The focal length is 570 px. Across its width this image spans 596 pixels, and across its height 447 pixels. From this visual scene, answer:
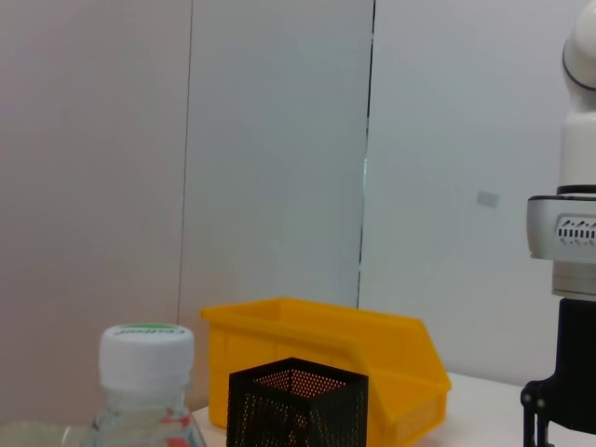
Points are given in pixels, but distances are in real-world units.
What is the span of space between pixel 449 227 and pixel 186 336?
719mm

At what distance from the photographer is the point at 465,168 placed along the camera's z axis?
0.854m

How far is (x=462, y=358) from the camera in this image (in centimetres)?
85.2

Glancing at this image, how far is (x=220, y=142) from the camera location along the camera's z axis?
2.144 feet

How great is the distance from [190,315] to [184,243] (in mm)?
82

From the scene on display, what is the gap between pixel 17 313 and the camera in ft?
1.552

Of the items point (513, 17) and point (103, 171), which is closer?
point (103, 171)

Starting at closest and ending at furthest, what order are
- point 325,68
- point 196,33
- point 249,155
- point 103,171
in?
1. point 103,171
2. point 196,33
3. point 249,155
4. point 325,68

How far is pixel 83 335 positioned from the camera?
524 mm

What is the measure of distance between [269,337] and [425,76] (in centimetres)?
54.2

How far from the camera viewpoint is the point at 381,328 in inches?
23.70

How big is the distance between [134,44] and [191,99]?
0.281ft

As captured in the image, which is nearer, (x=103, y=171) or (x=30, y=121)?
(x=30, y=121)

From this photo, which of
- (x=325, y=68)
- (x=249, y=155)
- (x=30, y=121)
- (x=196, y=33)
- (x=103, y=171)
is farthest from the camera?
(x=325, y=68)

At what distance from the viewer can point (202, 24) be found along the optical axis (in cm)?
62.3

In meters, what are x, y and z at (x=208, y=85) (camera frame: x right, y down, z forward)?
(-0.093, -0.157, 0.634)

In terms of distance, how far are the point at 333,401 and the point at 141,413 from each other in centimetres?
20.0

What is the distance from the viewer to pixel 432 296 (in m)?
0.876

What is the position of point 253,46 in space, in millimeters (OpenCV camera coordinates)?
(-46, -219, 694)

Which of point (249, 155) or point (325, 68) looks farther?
point (325, 68)

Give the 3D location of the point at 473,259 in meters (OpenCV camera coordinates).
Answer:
(0.270, 0.050, 0.846)

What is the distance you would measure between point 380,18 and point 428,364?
59.6cm

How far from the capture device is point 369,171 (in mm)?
933
